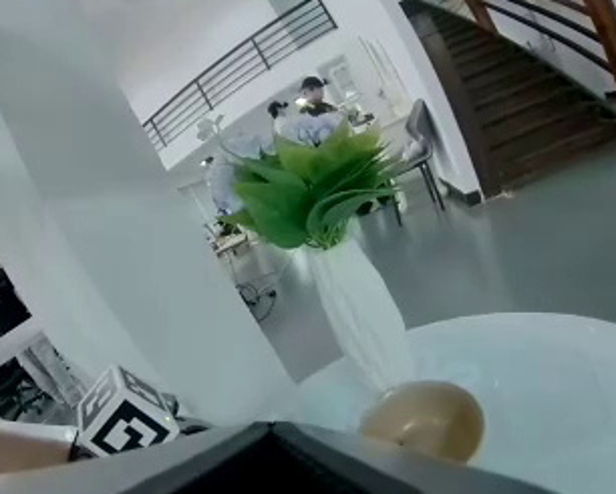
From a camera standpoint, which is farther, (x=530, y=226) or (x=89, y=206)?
(x=530, y=226)

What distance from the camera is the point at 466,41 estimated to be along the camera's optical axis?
2899 mm

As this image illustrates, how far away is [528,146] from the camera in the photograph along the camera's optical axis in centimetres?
200.9

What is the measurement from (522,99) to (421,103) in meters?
1.054

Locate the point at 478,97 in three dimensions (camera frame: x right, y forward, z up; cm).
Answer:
(149.6, 240.9, 130.1)

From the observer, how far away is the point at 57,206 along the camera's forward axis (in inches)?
11.34

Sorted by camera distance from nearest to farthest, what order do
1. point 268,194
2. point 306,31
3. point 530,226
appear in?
point 268,194 < point 530,226 < point 306,31

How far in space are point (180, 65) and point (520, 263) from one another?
535.3 centimetres

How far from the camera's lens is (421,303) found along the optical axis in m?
1.375

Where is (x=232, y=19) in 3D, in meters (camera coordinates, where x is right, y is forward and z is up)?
(-1.144, 4.333, 3.788)

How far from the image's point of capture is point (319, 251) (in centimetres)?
28.7

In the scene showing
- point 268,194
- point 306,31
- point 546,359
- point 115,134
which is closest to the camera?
point 268,194

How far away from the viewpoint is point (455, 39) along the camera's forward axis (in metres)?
2.970

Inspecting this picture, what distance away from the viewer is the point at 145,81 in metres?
4.297

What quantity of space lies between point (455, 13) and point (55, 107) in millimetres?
4687

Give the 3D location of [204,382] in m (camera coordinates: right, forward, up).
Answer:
(-0.149, 0.400, -0.197)

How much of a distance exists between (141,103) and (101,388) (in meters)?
5.574

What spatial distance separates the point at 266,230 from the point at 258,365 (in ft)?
1.217

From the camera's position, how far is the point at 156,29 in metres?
3.878

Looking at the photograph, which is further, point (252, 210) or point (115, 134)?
point (115, 134)

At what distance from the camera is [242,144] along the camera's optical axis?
281 millimetres

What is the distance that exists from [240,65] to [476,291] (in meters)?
4.958

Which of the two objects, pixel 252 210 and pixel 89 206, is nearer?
pixel 252 210
